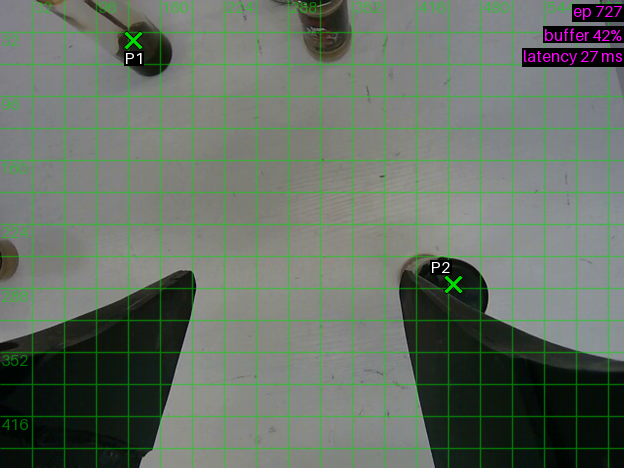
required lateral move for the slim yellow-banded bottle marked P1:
left
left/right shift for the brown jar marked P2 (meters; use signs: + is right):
+0.084
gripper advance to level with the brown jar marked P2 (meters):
0.032
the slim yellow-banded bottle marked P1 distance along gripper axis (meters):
0.226
